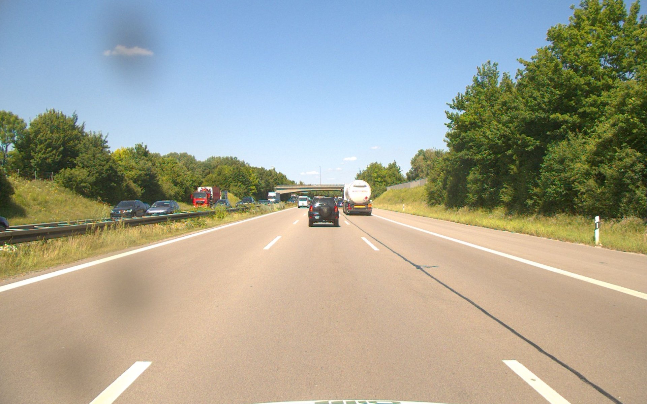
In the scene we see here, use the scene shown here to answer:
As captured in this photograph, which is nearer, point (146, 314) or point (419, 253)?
point (146, 314)

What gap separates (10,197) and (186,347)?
2116 inches

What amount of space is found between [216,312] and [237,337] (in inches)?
59.4

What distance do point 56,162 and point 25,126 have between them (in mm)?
5548

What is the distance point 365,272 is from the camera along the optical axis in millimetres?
11659

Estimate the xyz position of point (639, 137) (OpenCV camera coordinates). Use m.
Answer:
(14.11, -2.64, 24.74)

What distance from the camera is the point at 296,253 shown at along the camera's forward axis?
15.5 meters

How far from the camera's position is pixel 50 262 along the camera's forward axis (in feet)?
41.5

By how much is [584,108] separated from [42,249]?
1103 inches

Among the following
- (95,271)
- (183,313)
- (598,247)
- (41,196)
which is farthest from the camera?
(41,196)

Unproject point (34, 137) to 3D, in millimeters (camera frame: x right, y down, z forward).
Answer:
(-38018, -7535, 70257)

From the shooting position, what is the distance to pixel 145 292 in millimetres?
8991

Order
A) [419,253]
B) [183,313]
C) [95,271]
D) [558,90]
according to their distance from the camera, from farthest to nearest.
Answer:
[558,90] → [419,253] → [95,271] → [183,313]

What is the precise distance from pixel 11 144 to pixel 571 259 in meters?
70.2

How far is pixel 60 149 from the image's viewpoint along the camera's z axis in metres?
71.8

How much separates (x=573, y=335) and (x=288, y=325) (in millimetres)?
3360

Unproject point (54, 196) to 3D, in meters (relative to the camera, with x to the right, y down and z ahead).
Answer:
(-32.28, -0.24, 64.00)

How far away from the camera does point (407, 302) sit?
8.25m

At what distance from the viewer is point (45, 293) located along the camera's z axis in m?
8.79

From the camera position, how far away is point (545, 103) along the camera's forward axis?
3353 cm

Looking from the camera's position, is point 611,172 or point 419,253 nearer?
point 419,253

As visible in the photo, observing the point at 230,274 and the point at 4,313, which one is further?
the point at 230,274

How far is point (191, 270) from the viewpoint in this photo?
11.7 m
